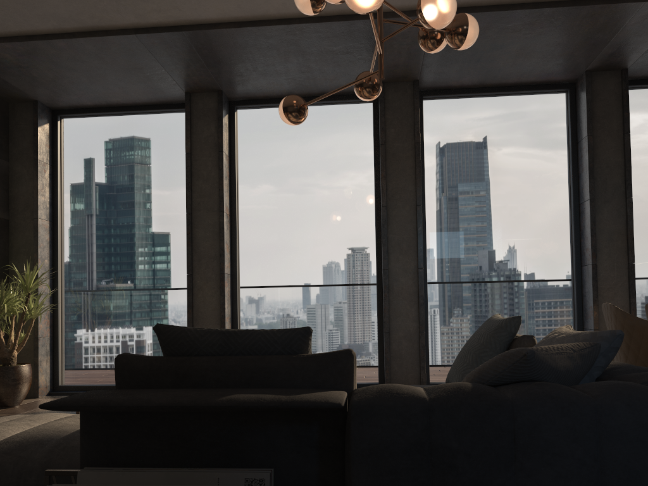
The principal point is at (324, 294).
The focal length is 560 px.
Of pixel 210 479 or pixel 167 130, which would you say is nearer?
pixel 210 479

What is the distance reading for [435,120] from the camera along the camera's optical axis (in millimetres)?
5604

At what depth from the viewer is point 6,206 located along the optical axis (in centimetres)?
566

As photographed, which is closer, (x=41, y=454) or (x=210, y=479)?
(x=210, y=479)

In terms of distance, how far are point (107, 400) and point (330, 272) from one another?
4.17 meters

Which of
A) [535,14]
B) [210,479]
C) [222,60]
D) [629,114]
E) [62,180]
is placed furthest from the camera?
[62,180]

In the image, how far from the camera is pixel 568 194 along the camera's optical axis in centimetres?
547

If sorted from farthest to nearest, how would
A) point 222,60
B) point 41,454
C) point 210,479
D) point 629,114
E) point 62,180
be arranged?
1. point 62,180
2. point 629,114
3. point 222,60
4. point 41,454
5. point 210,479

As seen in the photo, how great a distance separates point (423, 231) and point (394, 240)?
1.27 feet

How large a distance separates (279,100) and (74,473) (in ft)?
15.6

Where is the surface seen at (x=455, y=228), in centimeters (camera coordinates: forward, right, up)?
(555, 131, 66)

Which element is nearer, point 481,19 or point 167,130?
point 481,19

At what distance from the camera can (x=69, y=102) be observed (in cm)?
573

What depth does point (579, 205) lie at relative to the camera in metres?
5.41

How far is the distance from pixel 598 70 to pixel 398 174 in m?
2.07

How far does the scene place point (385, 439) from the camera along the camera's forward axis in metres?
1.45

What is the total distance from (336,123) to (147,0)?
2.22 meters

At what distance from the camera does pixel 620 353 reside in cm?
341

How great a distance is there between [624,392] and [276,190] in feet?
15.2

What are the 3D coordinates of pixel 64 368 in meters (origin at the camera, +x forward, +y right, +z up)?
(5.87, -2.72, -0.78)

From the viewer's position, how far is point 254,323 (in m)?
5.71

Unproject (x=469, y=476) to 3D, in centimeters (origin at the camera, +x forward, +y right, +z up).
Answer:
(142, 37, -46)

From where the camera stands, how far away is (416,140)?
531 centimetres
